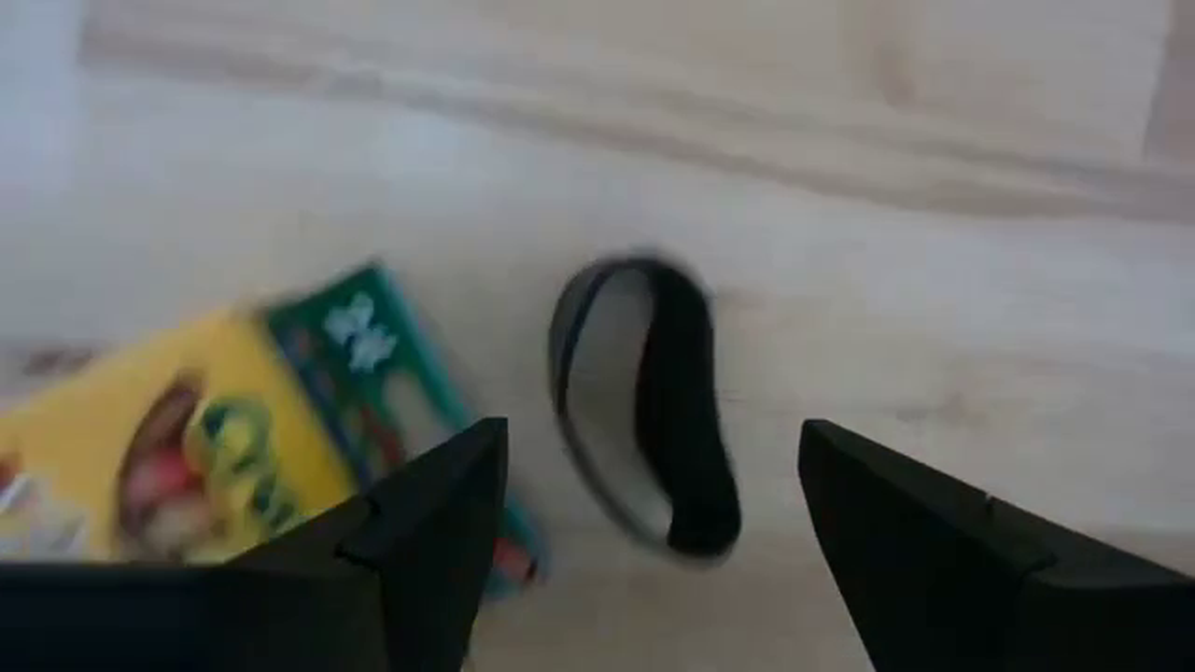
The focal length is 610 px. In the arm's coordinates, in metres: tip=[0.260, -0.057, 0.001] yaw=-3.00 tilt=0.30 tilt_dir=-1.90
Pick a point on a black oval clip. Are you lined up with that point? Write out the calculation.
Black oval clip: at (645, 402)
Spot straight below the gripper: (639, 423)
Gap right in the picture ≈ 0.002 m
Gap up in the picture ≈ 0.004 m
Picture right, in the arm's axes = (cos(yaw), sin(yaw)) = (cos(-3.00), sin(-3.00)) = (-0.990, -0.141)
Picture up, in the arm's axes = (-sin(yaw), cos(yaw)) = (0.141, -0.990)
Move = gap right × picture right + gap up × picture up = 0.002 × (-0.990, -0.141) + 0.004 × (0.141, -0.990) = (-0.001, -0.004) m
Target = tip + move = (0.260, -0.057) + (-0.001, -0.004) = (0.259, -0.061) m
Length of the move = √((-0.001)² + (-0.004)²) = 0.004 m
Lined up (within 0.02 m)? 0.004 < 0.02, so yes
